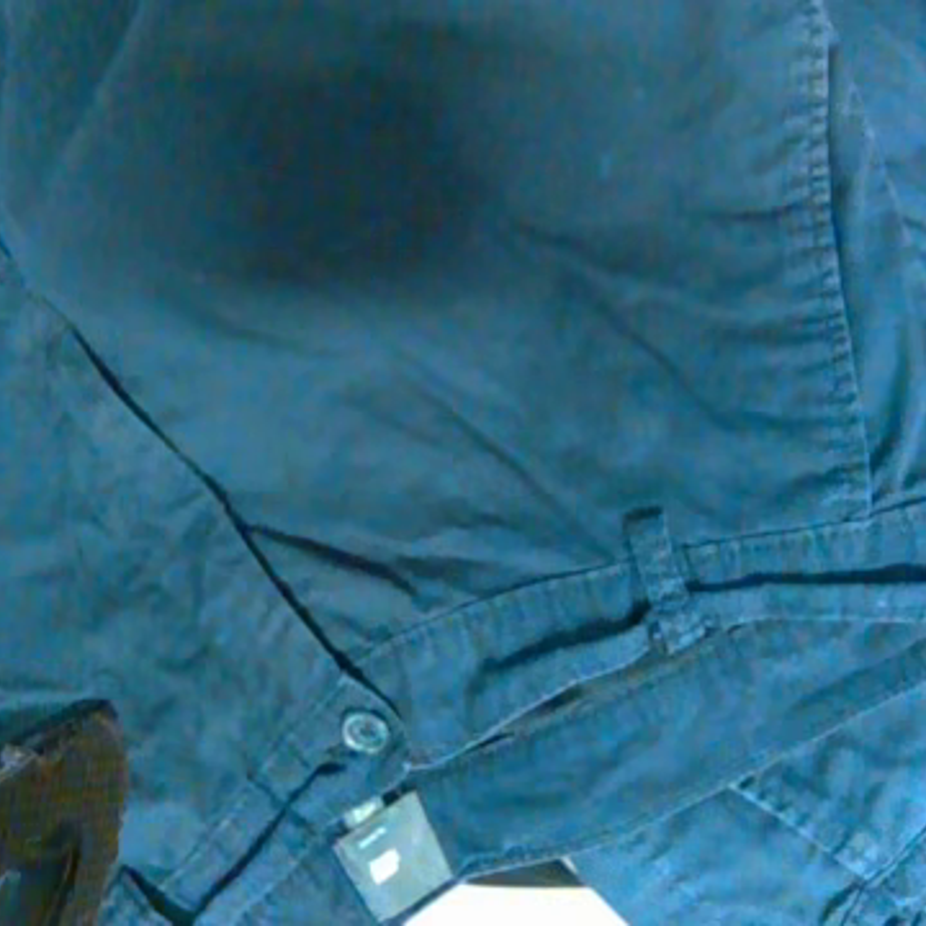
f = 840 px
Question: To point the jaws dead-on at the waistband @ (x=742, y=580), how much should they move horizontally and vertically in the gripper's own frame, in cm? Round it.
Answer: right: 6 cm, down: 7 cm

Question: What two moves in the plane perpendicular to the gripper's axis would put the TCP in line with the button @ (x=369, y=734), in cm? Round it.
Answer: left: 5 cm, down: 12 cm

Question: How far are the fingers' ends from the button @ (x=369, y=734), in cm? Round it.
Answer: 18 cm

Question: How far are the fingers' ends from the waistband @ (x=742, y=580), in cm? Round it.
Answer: 17 cm

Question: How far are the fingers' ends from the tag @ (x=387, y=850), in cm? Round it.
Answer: 20 cm

